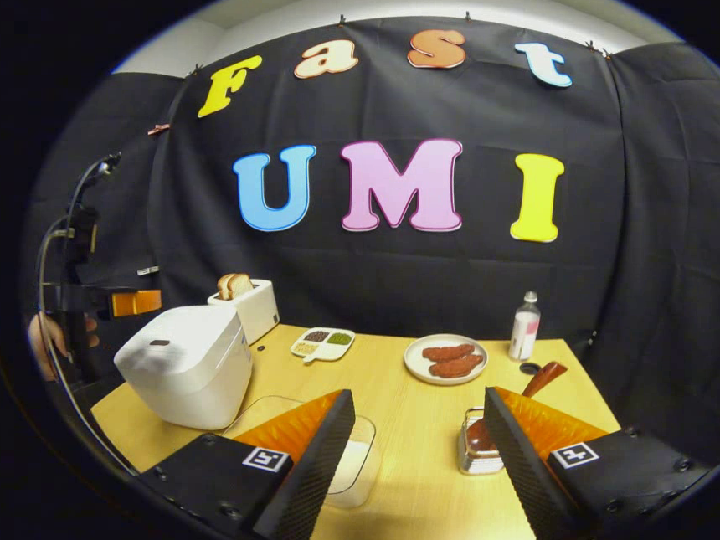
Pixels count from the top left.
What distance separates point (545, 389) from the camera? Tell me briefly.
Close to 404 millimeters.

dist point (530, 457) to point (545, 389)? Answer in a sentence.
They're about 522 millimeters apart.

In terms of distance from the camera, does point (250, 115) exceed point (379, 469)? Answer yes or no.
yes

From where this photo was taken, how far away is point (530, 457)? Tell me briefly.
Maybe 55 millimeters.

